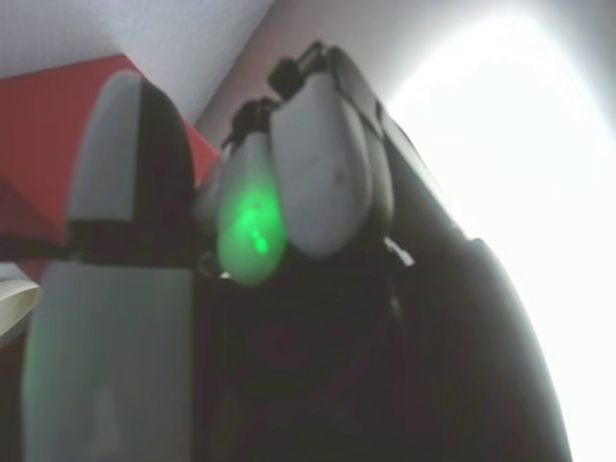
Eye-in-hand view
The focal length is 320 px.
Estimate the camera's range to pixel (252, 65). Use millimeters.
337
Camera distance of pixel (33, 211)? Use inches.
5.0
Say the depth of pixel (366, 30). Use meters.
0.292
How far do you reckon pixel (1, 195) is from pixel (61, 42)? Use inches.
3.2
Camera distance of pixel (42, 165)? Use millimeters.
134
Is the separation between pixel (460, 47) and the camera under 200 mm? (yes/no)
no
